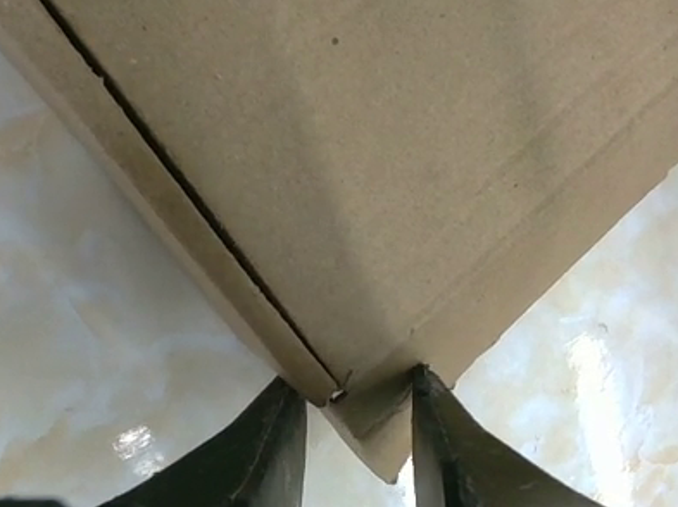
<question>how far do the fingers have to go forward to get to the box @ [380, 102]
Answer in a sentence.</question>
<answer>The remaining forward travel before the fingers are even with the box is 1.7 cm.</answer>
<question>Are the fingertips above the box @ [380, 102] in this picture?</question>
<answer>No.</answer>
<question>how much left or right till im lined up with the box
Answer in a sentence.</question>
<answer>In the left-right direction, the box is displaced from the claw by 0.4 cm right.</answer>
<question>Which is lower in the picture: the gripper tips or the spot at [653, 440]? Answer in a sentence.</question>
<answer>In the picture, the spot at [653, 440] appears lower than the gripper tips.</answer>
